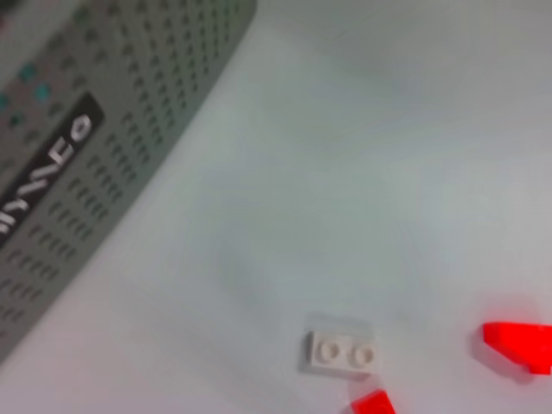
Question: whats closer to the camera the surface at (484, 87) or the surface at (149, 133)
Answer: The surface at (149, 133).

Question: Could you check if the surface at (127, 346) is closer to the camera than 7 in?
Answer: No.

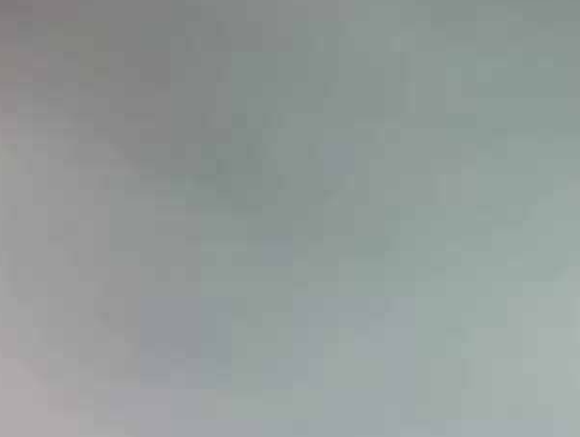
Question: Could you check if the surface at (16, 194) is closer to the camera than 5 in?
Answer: No.

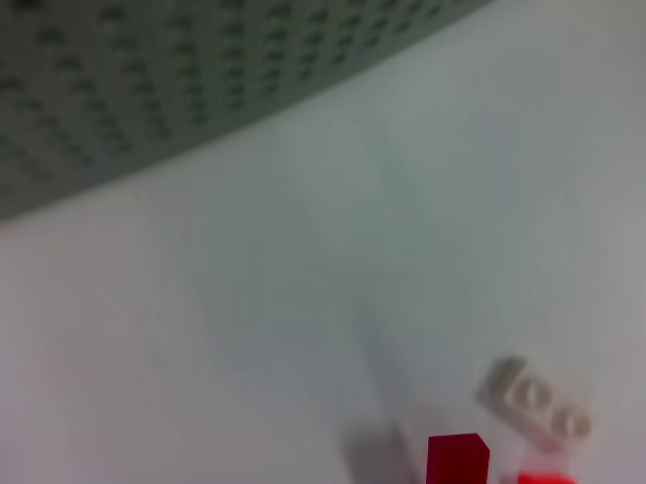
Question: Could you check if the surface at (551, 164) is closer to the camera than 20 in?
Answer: Yes.

